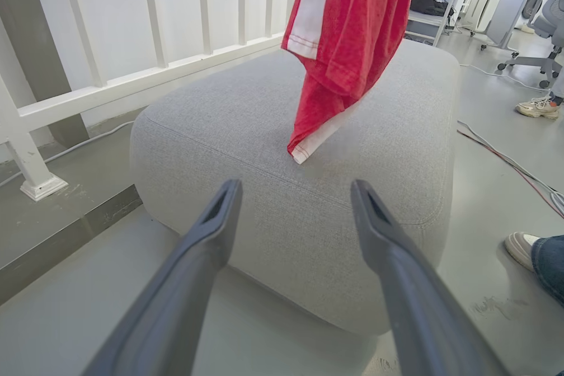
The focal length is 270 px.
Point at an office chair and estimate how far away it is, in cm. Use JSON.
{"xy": [561, 19], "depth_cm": 178.5}
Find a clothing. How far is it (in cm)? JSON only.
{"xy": [348, 47], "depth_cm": 26.1}
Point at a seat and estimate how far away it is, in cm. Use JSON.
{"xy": [243, 120], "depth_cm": 43.7}
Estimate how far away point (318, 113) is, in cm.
32.4
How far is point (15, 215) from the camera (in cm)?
55.6
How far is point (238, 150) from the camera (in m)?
0.401
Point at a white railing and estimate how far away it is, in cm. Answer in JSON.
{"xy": [12, 120], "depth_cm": 51.0}
